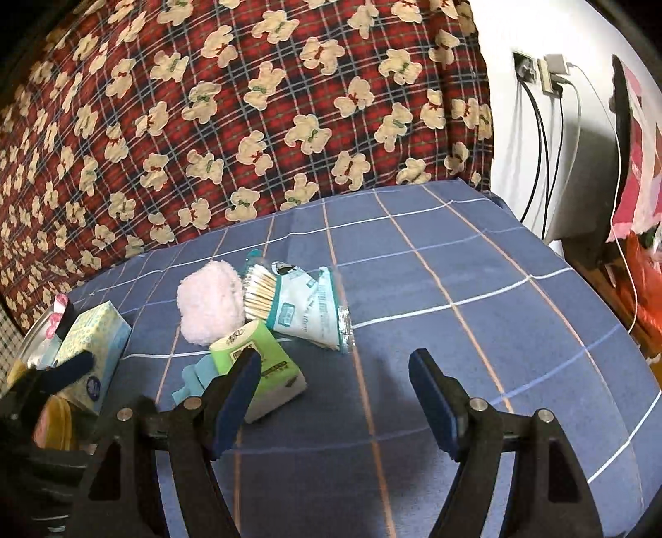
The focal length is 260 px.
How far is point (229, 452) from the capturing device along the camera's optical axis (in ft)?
0.428

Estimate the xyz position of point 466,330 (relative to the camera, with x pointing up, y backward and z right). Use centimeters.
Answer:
(-3.5, -17.5, 10.1)

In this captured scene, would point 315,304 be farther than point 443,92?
No

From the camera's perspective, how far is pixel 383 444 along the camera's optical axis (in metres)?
0.125

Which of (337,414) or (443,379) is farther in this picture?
(337,414)

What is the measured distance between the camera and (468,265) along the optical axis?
228 mm

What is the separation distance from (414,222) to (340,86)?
242mm

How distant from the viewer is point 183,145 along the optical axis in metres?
0.320

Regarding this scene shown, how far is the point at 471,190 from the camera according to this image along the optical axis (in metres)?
0.365

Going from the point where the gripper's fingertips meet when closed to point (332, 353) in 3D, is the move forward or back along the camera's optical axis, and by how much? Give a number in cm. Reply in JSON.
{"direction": "forward", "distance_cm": 5.5}

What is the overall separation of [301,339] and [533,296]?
0.691 ft

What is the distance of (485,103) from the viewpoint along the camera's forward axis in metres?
0.298

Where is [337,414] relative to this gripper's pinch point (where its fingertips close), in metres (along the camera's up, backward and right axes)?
(-0.045, -0.016, 0.001)

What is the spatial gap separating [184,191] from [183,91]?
0.184 meters

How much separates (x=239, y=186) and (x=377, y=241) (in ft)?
0.873

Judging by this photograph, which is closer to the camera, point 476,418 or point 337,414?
point 476,418

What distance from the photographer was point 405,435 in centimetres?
12.6

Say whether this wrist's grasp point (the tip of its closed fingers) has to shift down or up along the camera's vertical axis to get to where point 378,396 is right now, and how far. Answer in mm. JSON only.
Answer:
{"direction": "down", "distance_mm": 35}

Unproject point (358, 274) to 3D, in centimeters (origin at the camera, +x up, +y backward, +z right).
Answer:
(1.1, -25.3, 2.5)

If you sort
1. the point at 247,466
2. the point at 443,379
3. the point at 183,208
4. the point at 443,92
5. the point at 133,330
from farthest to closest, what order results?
1. the point at 183,208
2. the point at 443,92
3. the point at 133,330
4. the point at 247,466
5. the point at 443,379

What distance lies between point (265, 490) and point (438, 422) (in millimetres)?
112

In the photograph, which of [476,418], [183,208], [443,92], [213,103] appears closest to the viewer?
[476,418]

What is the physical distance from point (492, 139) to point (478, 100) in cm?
8.1

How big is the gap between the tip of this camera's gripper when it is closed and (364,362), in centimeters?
5.2

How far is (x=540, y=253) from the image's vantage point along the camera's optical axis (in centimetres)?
21.8

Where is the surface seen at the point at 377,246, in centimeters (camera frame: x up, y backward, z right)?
(4.4, -28.6, 5.0)

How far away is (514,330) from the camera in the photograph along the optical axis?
16.0 centimetres
